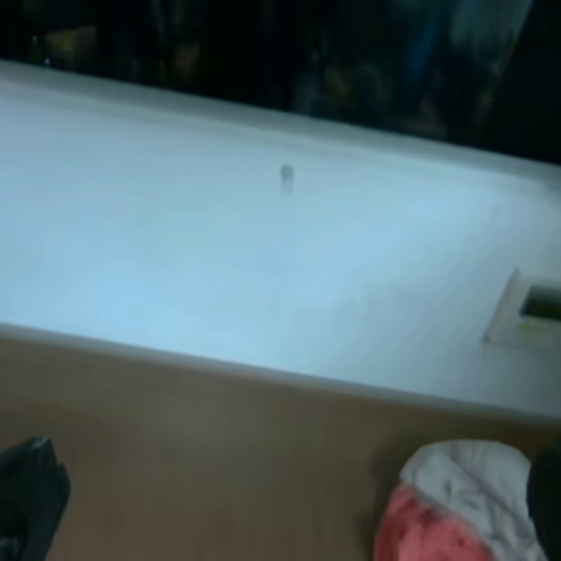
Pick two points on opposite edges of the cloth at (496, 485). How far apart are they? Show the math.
Real span: about 9.7 cm
Edge pixels: (467, 521), (522, 455)
Span in the image = sqrt((522 - 467)^2 + (521 - 455)^2) = 86 px
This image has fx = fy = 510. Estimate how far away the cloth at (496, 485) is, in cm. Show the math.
Depth = focal length * real span / span in the image = 510 * 9.7 / 86 = 57.5 cm
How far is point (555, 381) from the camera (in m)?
0.811
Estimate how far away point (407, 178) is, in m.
0.644
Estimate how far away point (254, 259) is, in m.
0.716
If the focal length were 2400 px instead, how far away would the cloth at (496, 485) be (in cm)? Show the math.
Depth = focal length * real span / span in the image = 2400 * 9.7 / 86 = 270.7 cm
